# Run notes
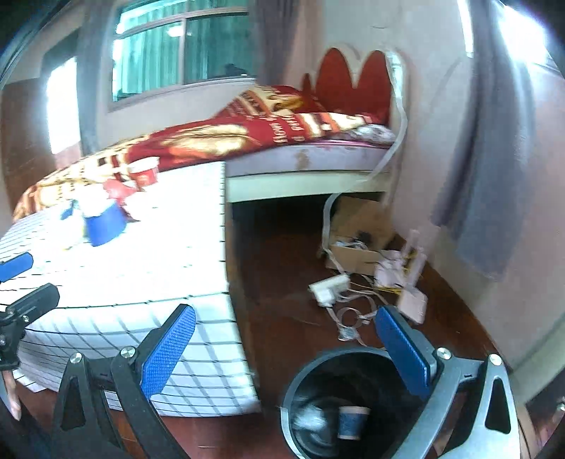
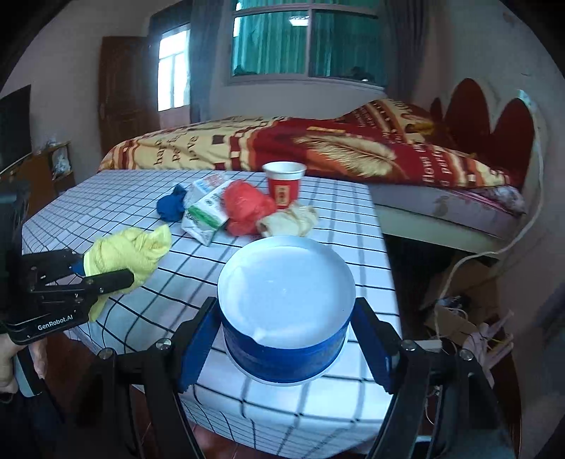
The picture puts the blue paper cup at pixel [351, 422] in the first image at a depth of 34.6 cm.
